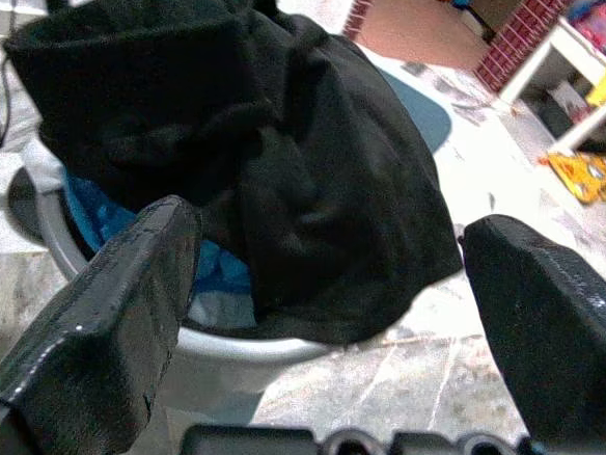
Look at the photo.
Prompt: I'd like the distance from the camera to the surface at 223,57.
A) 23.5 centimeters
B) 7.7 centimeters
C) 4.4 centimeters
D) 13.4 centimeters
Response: A) 23.5 centimeters

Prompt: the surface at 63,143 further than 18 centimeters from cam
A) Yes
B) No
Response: A) Yes

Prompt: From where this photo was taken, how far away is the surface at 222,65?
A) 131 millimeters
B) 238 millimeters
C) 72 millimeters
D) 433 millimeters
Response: B) 238 millimeters

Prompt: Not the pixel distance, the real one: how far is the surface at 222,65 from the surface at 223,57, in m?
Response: 0.005 meters

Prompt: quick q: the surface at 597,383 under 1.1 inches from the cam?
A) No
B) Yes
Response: A) No

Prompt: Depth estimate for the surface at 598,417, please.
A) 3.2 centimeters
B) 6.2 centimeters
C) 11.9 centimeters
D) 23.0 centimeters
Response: B) 6.2 centimeters

